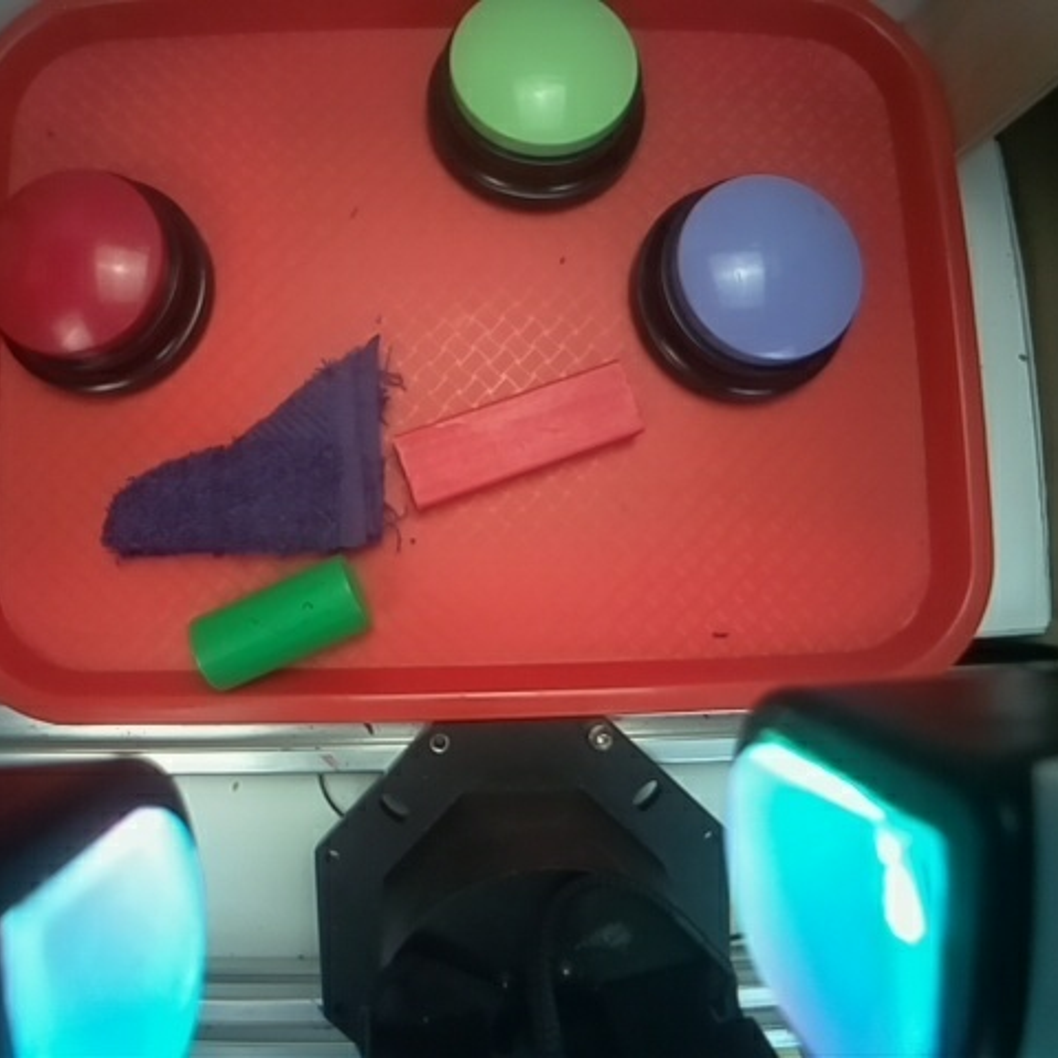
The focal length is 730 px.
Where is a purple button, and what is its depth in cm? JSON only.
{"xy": [768, 274], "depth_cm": 25.7}
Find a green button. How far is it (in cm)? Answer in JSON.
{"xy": [543, 71], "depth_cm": 26.2}
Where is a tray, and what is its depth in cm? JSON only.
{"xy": [799, 538], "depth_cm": 28.9}
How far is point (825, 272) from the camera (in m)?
0.259
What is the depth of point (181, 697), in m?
0.269
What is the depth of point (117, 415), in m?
0.281
